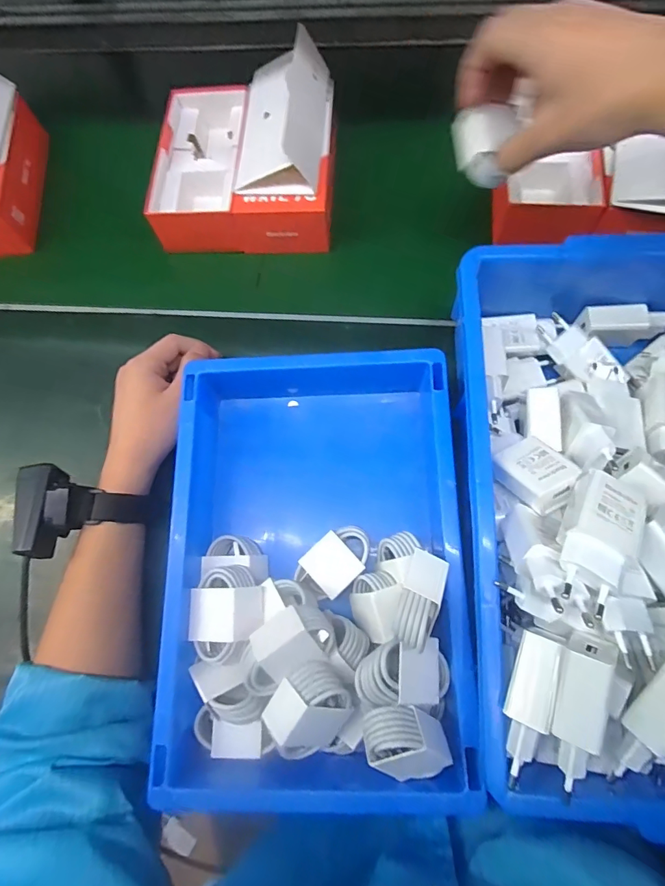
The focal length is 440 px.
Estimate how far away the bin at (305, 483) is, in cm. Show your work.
Edge pixels: (317, 354), (317, 814)
True span ≈ 35.3 cm
Span in the image = 814 − 354 = 460 px
Depth = focal length × true span / span in the image = 440 × 35.3 / 460 = 33.8 cm
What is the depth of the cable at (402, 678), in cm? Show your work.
Edge pixels: (354, 675), (449, 675)
True span ≈ 6.2 cm
Span in the image = 449 − 354 = 95 px
Depth = focal length × true span / span in the image = 440 × 6.2 / 95 = 28.7 cm
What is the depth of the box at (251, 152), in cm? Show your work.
Edge pixels: (298, 24), (297, 253)
True span ≈ 23.8 cm
Span in the image = √((298 − 297)² + (253 − 24)²) = 229 px
Depth = focal length × true span / span in the image = 440 × 23.8 / 229 = 45.7 cm
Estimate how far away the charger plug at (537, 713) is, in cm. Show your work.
Edge pixels: (539, 632), (513, 780)
True span ≈ 8.3 cm
Span in the image = √((539 − 513)² + (780 − 632)²) = 150 px
Depth = focal length × true span / span in the image = 440 × 8.3 / 150 = 24.3 cm
